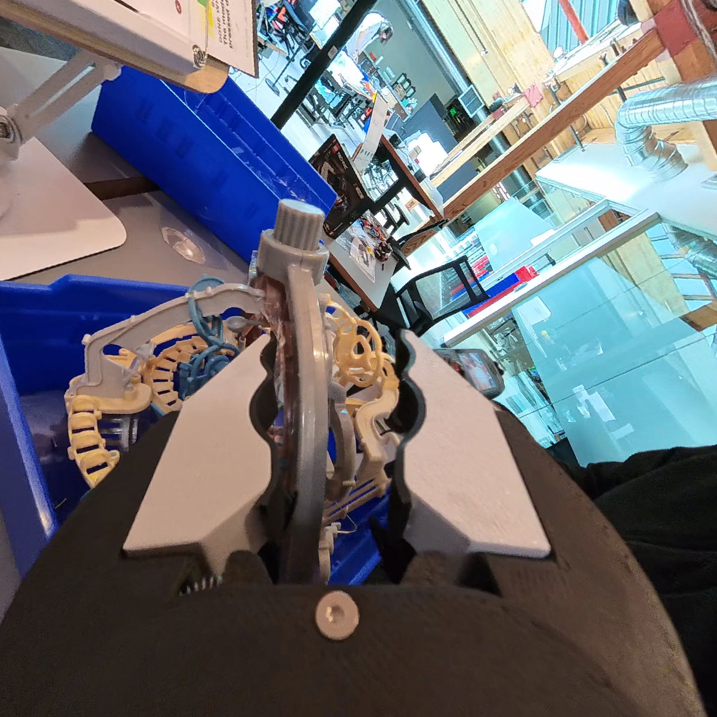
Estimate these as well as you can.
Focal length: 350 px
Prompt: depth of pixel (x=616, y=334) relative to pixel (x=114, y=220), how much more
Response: 2.46 metres

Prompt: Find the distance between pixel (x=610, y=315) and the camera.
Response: 2.99 metres

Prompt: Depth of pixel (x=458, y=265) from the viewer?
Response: 2.61 metres

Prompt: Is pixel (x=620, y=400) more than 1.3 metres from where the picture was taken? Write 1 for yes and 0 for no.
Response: 1

